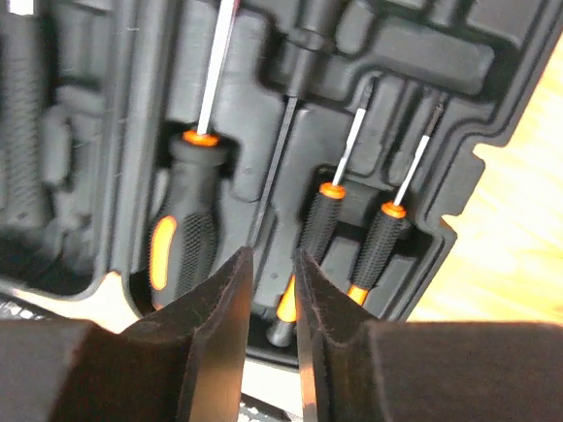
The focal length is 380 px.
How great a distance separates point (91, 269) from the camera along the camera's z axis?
8.10 inches

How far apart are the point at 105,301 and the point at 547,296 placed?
26.9cm

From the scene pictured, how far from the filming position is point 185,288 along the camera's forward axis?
0.634 feet

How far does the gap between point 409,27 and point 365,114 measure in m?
0.040

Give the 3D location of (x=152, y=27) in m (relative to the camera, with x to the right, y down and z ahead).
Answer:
(-0.053, -0.075, 0.154)

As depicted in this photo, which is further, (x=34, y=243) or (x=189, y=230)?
(x=34, y=243)

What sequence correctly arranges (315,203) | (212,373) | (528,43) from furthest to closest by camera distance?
(315,203)
(528,43)
(212,373)

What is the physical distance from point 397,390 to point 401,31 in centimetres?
15.7

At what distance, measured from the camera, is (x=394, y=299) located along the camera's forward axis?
19.2cm

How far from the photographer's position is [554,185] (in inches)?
7.31

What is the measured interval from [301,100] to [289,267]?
8.2cm

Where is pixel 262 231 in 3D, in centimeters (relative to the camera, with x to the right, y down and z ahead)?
(-0.9, 1.0, 18.8)

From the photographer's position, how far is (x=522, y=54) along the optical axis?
5.46 inches

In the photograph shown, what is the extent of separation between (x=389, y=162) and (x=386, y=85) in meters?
0.033

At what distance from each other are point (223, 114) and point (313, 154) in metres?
0.043

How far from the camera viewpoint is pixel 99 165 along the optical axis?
177 mm

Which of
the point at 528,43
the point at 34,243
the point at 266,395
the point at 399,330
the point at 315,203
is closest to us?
the point at 399,330

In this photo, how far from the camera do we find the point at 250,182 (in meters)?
0.177

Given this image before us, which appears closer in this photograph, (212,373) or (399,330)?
(399,330)

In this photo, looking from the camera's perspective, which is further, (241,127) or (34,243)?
(34,243)

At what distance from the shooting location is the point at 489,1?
0.135 meters

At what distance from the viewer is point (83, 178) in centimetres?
18.1

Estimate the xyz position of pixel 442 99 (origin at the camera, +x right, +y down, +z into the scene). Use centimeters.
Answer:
(6.7, -4.6, 15.4)
